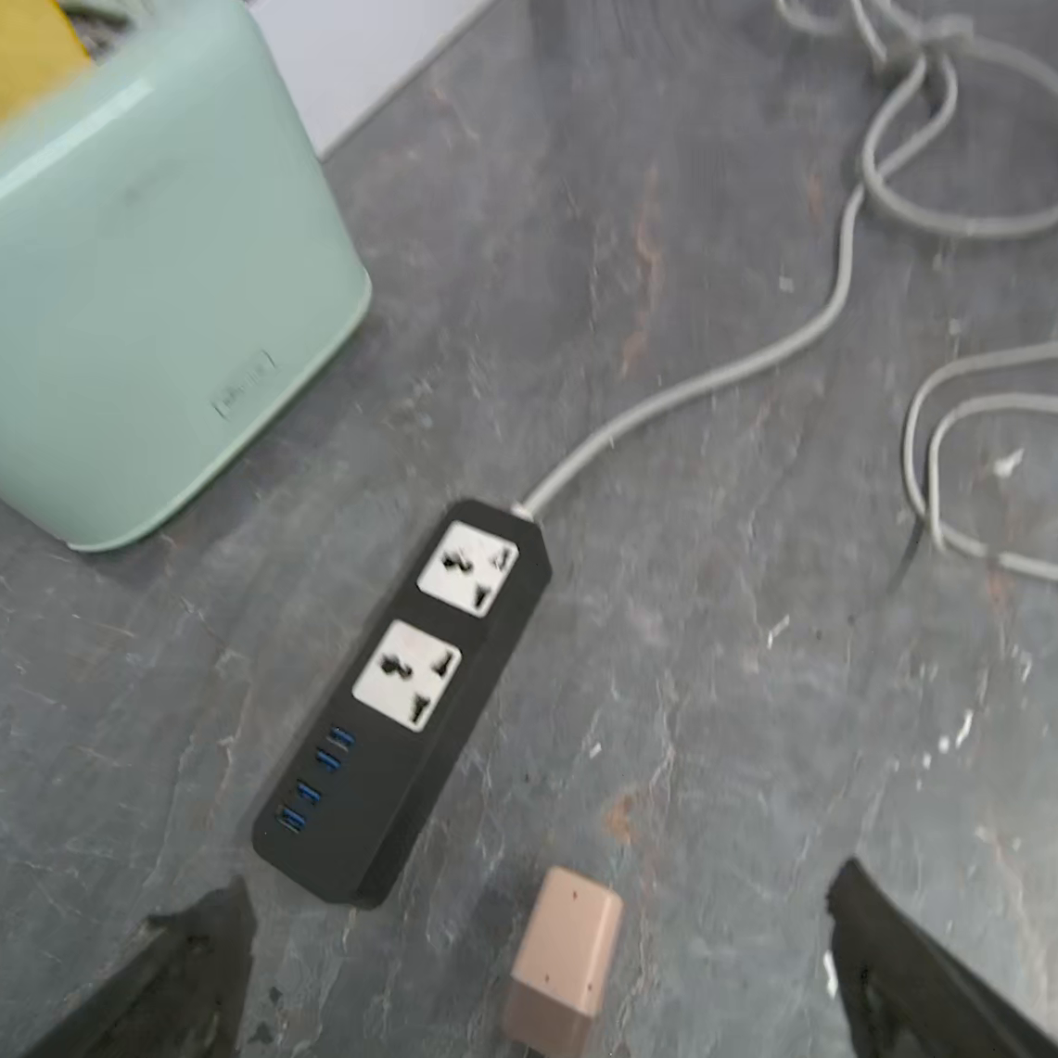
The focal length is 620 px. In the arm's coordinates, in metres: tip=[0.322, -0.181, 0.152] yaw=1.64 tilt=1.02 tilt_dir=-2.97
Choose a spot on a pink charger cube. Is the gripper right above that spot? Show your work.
Pink charger cube: at (565, 963)
Spot straight below the gripper: (594, 937)
Offset right in the picture ≈ -0.009 m
Offset up in the picture ≈ -0.006 m
Picture right, in the arm's axes = (cos(yaw), sin(yaw)) = (cos(1.64), sin(1.64)) = (-0.069, 0.998)
Picture up, in the arm's axes = (-sin(yaw), cos(yaw)) = (-0.998, -0.069)
Move = offset right * picture right + offset up * picture up = -0.009 * (-0.069, 0.998) + (-0.006) * (-0.998, -0.069) = (0.007, -0.009) m
New position = tip + move = (0.322, -0.181) + (0.007, -0.009) = (0.329, -0.190) m
Length of the move = sqrt(0.007^2 + (-0.009)^2) = 0.011 m
Lined up (within 0.02 m)? 0.011 < 0.02, so yes
